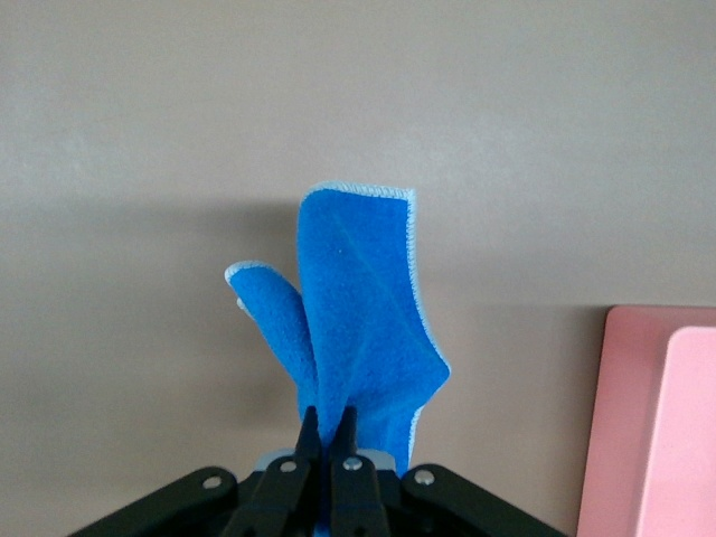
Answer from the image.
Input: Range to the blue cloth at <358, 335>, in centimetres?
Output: Its depth is about 17.8 cm.
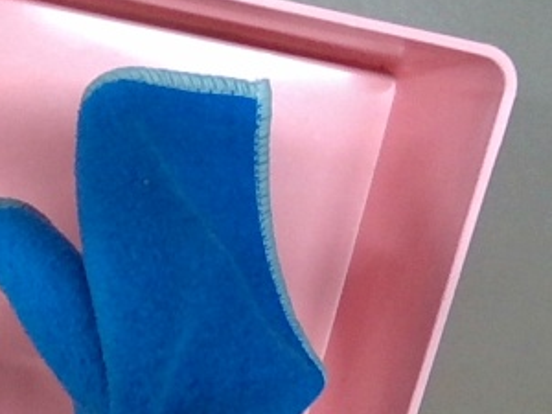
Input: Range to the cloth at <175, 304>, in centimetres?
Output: Its depth is about 17.7 cm.
